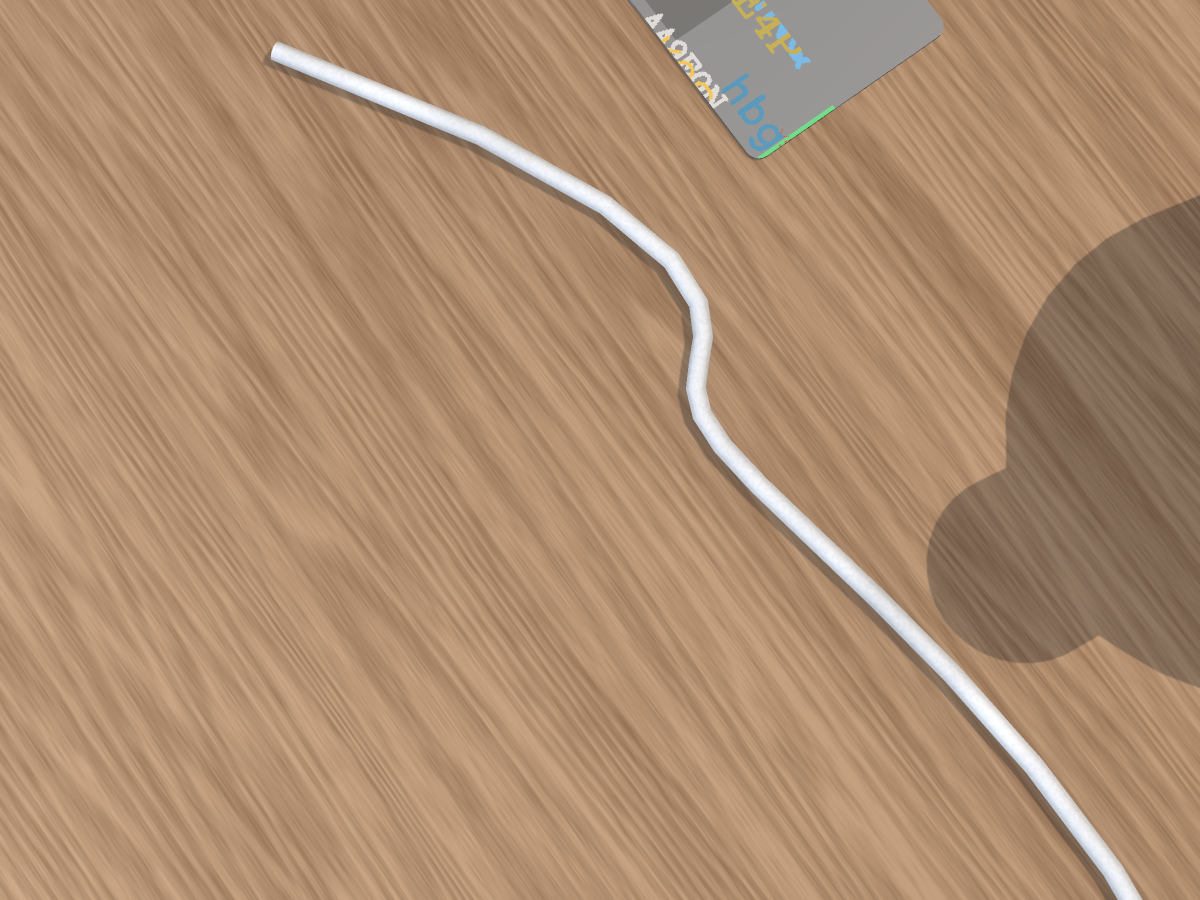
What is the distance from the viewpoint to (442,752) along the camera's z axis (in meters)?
0.342

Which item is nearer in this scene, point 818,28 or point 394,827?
point 394,827

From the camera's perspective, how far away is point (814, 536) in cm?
34.4

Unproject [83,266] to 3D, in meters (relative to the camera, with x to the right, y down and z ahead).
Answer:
(-0.113, -0.040, 0.358)

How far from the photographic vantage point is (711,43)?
1.198 ft

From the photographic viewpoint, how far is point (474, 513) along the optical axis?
13.76 inches

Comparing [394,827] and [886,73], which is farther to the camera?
[886,73]

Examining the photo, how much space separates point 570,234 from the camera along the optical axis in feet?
1.178

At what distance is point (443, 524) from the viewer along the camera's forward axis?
349 millimetres

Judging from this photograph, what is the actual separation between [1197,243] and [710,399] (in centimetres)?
11.3

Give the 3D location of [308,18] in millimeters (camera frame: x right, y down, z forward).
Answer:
(-65, -97, 367)

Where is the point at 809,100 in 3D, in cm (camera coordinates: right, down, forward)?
(4.6, -7.8, 36.3)

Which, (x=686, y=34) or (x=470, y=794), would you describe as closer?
(x=470, y=794)

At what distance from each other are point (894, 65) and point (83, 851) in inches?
9.55

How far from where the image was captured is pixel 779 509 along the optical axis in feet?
1.134

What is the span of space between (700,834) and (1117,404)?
0.128 m

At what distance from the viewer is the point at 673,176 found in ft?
1.185

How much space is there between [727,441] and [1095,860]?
0.114m

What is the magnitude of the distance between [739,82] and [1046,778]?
16.3 cm

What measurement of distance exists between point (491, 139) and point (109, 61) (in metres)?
0.088

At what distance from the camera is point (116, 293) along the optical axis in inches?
14.04
